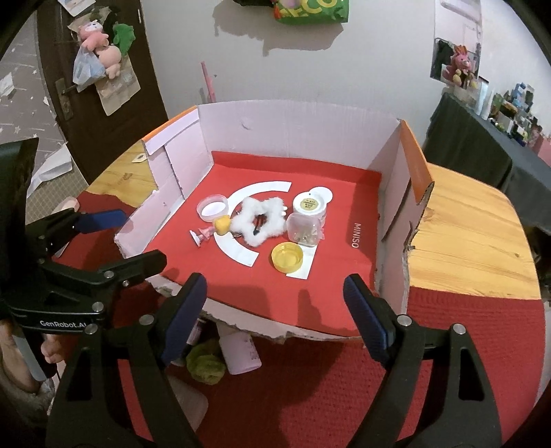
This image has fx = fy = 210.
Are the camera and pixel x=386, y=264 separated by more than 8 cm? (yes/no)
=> yes
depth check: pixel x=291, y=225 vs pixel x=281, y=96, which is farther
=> Looks like pixel x=281, y=96.
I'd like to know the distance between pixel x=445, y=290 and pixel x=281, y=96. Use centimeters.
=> ~119.9 cm
